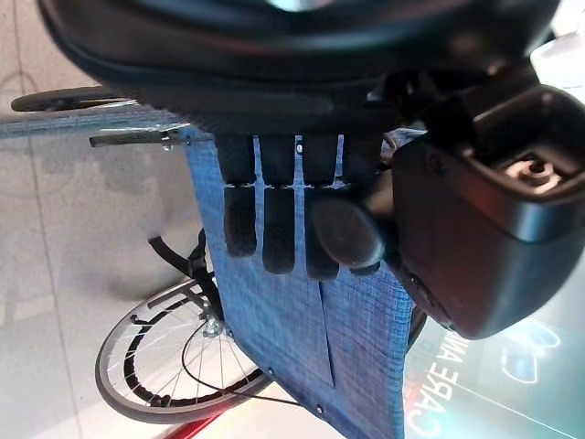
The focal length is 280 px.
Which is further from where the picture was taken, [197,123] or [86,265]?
[86,265]

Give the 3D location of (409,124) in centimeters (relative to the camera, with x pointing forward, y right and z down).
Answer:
(7.0, 2.6, -2.6)

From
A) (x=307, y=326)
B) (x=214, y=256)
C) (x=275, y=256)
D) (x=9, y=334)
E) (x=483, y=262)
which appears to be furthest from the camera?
(x=9, y=334)

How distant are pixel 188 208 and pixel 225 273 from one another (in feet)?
1.533

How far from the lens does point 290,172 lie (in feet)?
0.418

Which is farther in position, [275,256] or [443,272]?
[275,256]

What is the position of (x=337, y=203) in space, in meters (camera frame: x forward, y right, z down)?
(0.099, 0.011, -0.009)

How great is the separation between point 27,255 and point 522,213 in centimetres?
81.8

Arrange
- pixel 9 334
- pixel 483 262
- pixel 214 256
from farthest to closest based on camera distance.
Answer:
pixel 9 334 → pixel 214 256 → pixel 483 262

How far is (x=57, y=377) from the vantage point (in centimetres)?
64.9

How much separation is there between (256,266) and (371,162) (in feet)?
0.963

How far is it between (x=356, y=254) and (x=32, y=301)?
800mm

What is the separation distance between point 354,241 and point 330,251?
0.016 m

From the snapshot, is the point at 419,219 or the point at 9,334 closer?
the point at 419,219

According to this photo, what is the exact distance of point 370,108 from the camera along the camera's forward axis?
0.065 metres

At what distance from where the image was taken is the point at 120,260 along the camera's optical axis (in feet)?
2.334

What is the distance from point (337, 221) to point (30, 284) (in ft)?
2.571

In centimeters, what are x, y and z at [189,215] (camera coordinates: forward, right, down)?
(83.8, -35.3, -4.2)

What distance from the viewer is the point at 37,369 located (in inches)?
24.31

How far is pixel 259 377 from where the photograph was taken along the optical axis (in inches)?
23.17

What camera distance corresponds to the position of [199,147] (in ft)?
1.227

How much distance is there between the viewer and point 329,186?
122mm

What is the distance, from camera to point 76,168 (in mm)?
611
